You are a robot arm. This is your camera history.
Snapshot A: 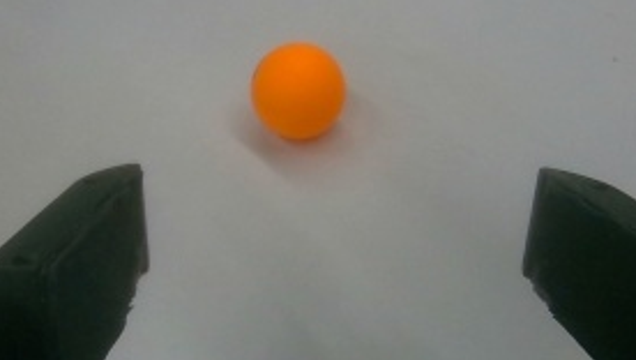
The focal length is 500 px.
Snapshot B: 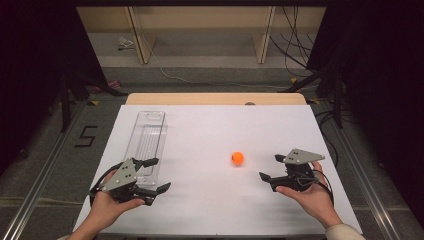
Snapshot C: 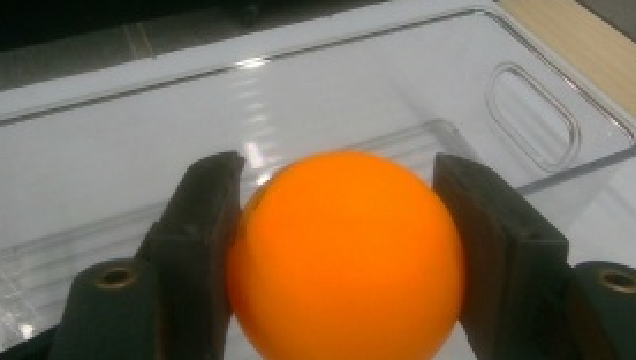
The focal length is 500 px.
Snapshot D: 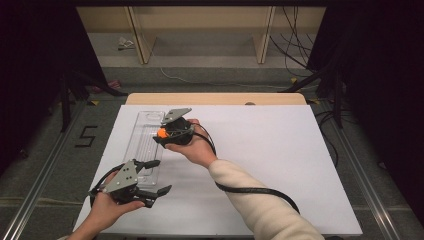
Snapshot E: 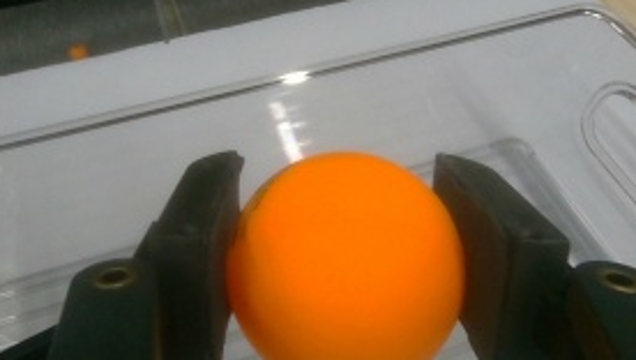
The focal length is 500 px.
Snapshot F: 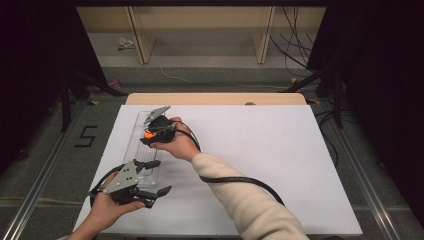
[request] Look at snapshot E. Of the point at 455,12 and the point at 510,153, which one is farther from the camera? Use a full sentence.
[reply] Of the two, the point at 510,153 and the point at 455,12, the farther is the point at 455,12.
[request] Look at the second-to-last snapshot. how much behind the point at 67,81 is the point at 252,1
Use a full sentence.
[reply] The camera's distance to the point at 252,1 is greater than its distance to the point at 67,81 by 102.1 centimetres.
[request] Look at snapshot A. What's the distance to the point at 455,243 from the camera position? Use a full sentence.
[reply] The range from the camera to the point at 455,243 is 20.2 centimetres.
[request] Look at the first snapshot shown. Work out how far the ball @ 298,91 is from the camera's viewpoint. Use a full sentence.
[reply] The ball @ 298,91 appears at a camera distance of 19.9 centimetres.
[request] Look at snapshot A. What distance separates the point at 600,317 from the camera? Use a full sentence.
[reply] Judging by eye, the point at 600,317 is 8.5 centimetres from the camera.
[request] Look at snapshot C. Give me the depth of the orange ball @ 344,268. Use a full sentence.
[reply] Judging by eye, the orange ball @ 344,268 is 6.5 centimetres from the camera.
